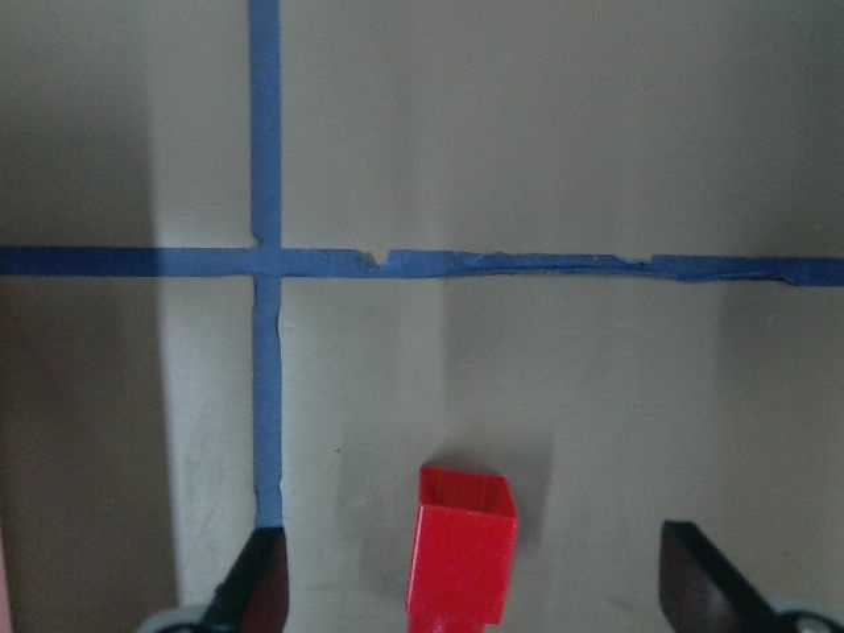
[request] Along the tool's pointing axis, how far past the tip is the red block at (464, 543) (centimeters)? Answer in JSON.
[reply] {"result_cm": 2.6}
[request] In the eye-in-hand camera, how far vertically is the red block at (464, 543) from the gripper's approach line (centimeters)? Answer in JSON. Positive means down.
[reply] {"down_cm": 1.5}
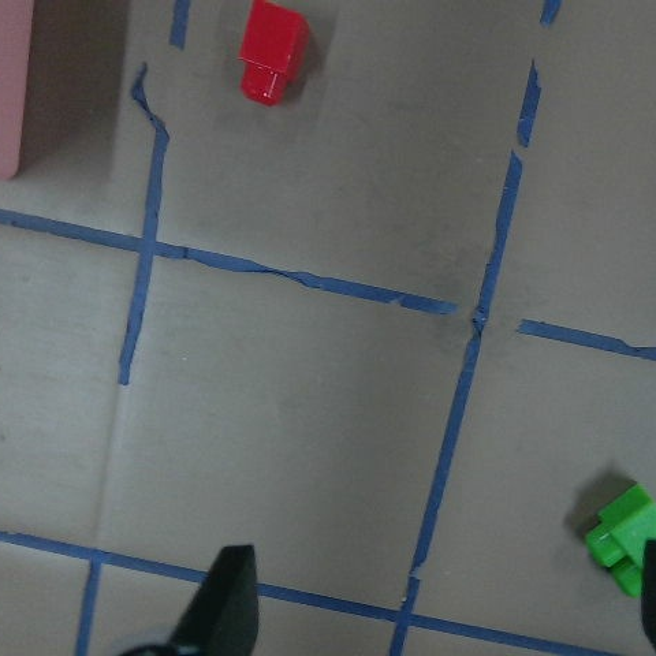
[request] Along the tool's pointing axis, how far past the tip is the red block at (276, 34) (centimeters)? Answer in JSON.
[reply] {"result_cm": 25.3}
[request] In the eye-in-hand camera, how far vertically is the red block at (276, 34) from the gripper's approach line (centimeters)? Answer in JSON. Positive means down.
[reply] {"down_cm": -21.0}
